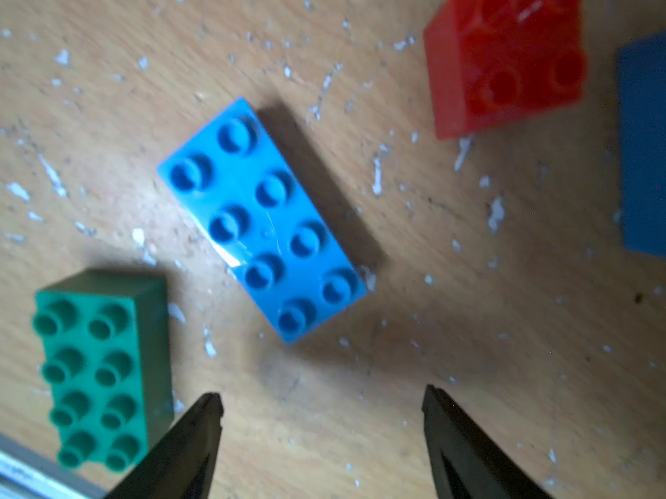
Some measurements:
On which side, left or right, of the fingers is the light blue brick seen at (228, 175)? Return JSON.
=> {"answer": "left"}
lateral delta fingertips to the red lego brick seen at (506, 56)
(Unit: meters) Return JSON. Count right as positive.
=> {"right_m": 0.049}
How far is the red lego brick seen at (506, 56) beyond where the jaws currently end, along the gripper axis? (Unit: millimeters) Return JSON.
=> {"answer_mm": 22}
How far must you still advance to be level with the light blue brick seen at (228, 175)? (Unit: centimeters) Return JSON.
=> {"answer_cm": 1.7}
